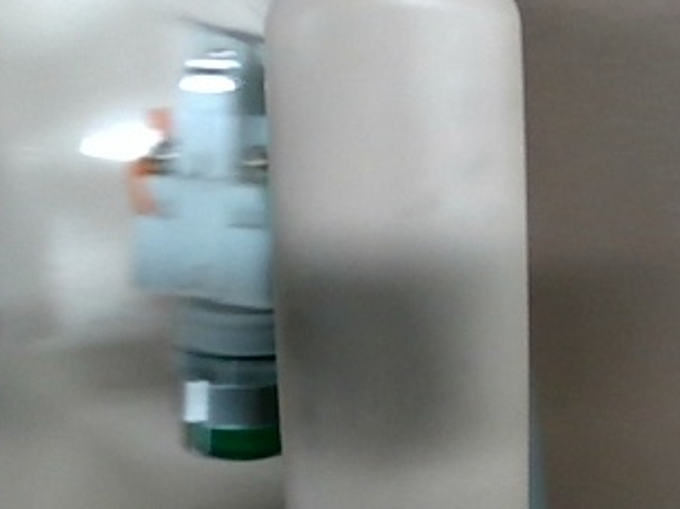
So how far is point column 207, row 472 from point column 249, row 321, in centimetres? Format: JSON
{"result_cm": 6.2}
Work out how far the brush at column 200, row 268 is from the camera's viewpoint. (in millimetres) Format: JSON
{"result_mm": 157}
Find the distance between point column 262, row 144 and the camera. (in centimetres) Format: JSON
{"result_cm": 16.1}
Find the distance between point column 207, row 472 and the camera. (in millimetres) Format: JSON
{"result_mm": 207}
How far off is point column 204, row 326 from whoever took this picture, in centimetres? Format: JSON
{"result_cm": 16.4}
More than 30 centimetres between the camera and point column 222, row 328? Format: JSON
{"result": false}
